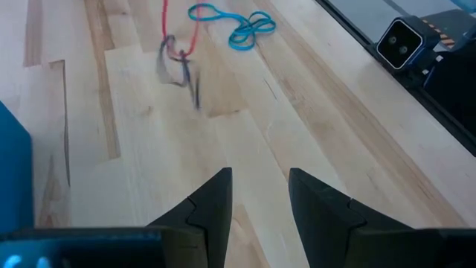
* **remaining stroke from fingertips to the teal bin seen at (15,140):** 8.6 centimetres.
